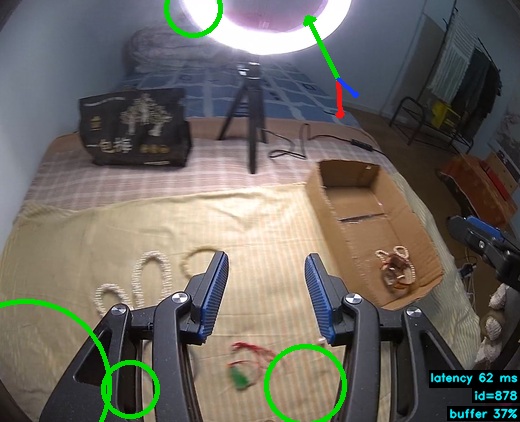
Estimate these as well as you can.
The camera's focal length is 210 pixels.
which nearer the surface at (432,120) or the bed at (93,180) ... the bed at (93,180)
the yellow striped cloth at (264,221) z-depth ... 33 cm
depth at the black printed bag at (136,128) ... 31 cm
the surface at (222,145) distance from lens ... 44 cm
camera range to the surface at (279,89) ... 80 cm
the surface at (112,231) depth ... 27 cm
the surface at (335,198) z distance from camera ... 38 cm
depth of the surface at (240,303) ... 25 cm
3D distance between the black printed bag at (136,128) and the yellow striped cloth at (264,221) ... 28 cm
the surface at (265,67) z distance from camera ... 102 cm
